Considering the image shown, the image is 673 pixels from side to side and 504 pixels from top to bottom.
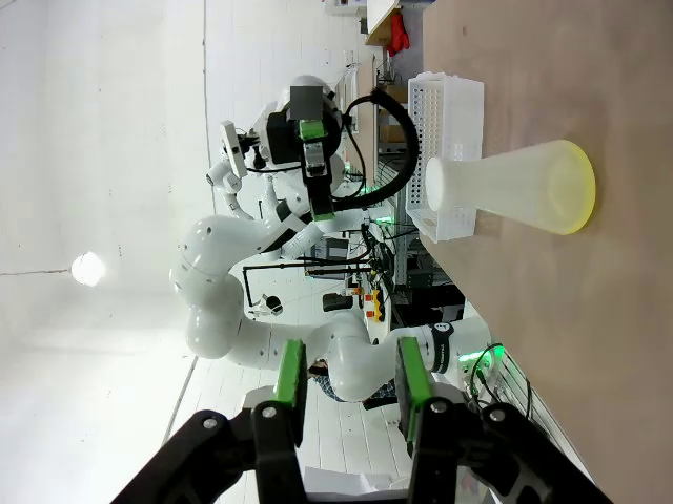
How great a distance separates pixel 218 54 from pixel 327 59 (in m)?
1.225

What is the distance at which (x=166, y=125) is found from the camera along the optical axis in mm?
3848

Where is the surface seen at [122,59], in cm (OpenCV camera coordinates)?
(-246.1, -226.3, 339.4)

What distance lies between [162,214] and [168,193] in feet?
0.937

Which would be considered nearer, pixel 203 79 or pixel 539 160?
pixel 539 160

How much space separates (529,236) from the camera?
0.462m

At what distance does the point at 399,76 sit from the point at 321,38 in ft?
3.217

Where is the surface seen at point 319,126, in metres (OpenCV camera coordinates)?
(-0.019, -0.125, 0.344)

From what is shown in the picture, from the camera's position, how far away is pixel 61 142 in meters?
3.595

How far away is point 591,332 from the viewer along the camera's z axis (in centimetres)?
33.8

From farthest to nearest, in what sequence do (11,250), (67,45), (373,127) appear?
(11,250) → (67,45) → (373,127)

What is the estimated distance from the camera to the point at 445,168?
0.335 meters

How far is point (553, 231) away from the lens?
1.265ft

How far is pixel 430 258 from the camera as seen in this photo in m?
2.193

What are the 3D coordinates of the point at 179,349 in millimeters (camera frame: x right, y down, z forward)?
(-1811, 1034, 3958)

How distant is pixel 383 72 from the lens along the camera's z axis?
13.705 feet

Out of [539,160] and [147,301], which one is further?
[147,301]

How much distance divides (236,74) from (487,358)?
399.1 centimetres

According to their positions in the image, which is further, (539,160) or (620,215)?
(539,160)

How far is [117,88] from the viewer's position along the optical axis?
3528 millimetres

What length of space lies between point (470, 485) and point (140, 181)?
14.740 ft

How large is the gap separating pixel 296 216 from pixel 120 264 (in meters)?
4.761

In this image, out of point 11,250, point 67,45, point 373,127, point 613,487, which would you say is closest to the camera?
point 613,487
